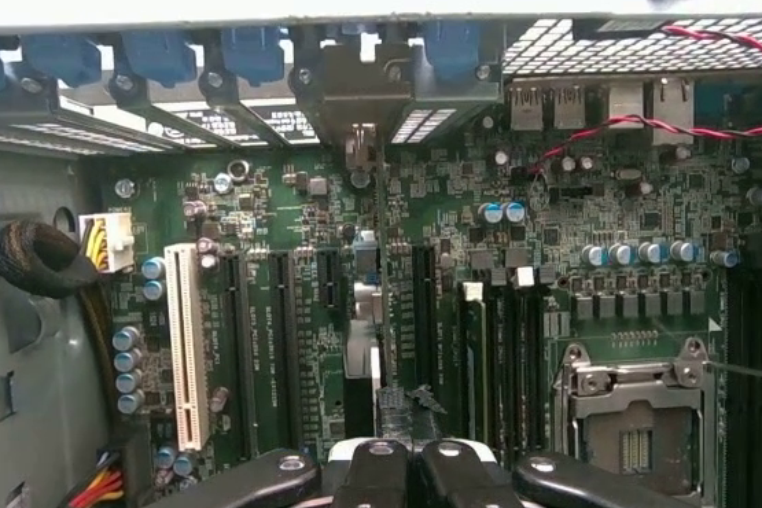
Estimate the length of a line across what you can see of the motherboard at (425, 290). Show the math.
Physical size ≈ 28.0 cm
Edge pixels: (115, 281), (746, 301)
Size in the image = √((746 - 115)² + (301 - 281)²) = 631 px
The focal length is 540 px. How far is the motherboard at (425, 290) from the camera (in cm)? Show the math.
Depth = focal length · physical size / size in the image = 540 · 28.0 / 631 = 24.0 cm
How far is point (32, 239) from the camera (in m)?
0.172
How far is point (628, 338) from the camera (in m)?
0.243
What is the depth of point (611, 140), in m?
0.234
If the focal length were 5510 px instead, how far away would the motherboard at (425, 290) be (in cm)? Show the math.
Depth = focal length · physical size / size in the image = 5510 · 28.0 / 631 = 244.5 cm
